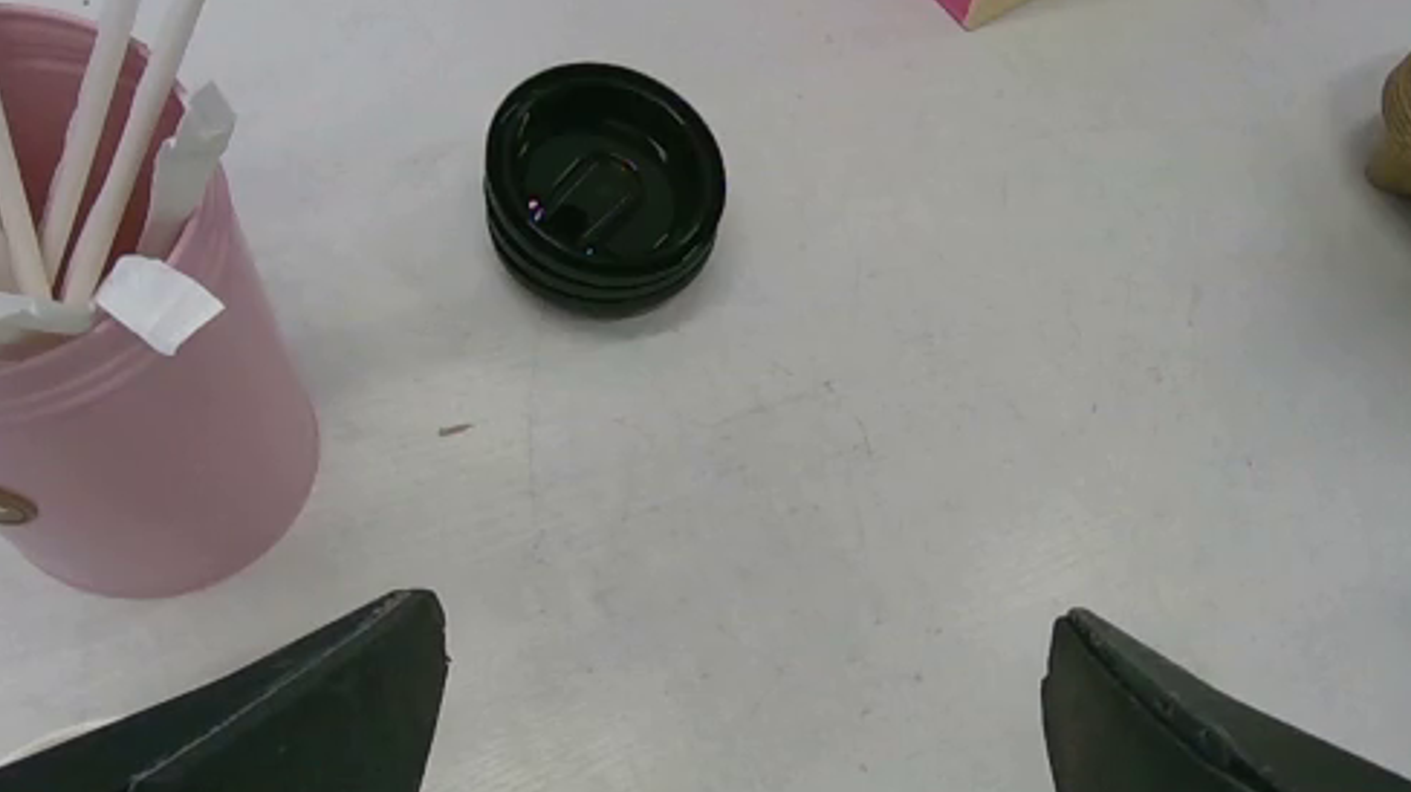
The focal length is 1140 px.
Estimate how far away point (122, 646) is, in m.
0.366
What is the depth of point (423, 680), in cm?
14.3
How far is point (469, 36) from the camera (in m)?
0.488
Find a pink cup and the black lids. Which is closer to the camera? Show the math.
Pink cup: pixel (131, 443), depth: about 28.4 cm
Black lids: pixel (608, 189), depth: about 43.9 cm
Compare the depths: 28.4 < 43.9
Closer: pink cup
